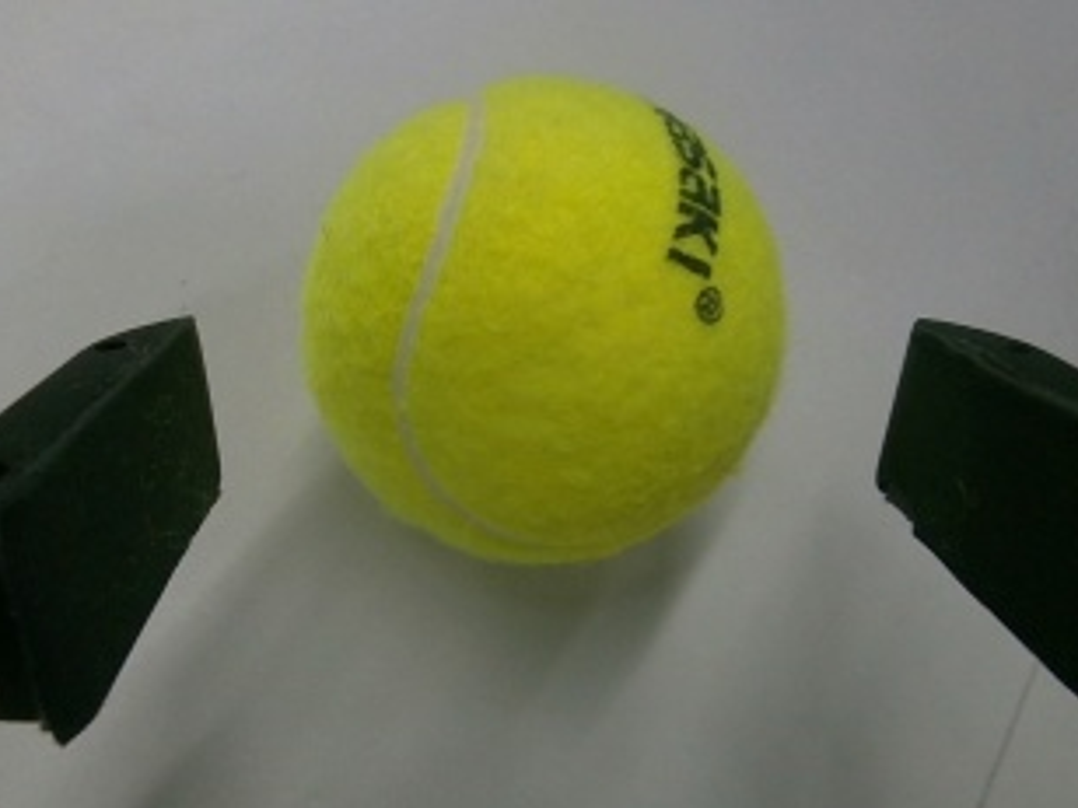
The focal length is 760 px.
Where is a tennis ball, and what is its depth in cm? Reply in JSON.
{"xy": [544, 295], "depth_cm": 7.6}
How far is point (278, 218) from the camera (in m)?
0.15
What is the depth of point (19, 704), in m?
0.06
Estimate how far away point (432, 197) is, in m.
0.08
